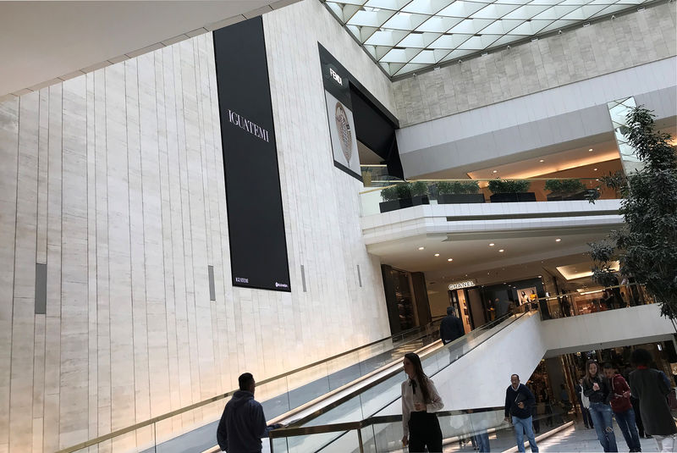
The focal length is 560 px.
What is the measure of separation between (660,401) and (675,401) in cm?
334

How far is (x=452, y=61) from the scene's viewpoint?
27.4 meters

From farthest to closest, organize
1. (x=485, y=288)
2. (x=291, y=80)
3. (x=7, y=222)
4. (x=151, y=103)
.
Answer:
(x=485, y=288) > (x=291, y=80) > (x=151, y=103) > (x=7, y=222)

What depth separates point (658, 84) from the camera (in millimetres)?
23875

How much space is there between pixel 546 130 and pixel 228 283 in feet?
62.4

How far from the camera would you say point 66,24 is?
5227 mm

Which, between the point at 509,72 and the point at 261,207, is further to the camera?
the point at 509,72

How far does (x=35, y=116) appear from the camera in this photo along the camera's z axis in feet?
25.9

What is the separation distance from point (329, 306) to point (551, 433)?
6.68m

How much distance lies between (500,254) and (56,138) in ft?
66.3

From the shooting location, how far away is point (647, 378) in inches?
231

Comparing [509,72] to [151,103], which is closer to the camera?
[151,103]

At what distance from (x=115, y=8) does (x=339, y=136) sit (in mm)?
14801

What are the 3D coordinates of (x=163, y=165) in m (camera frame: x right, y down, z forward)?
(-3.26, -1.14, 10.40)

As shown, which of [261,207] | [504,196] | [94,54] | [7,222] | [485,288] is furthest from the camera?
[485,288]

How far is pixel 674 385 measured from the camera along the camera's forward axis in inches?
901

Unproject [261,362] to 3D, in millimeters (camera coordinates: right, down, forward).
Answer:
(-1631, 2902, 11859)

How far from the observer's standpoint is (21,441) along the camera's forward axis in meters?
6.84

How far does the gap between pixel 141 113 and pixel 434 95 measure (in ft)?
64.9

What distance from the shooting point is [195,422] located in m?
7.36

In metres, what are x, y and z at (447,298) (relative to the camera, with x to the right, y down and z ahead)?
(6.03, 3.99, 30.89)

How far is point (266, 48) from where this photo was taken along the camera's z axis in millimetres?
15617
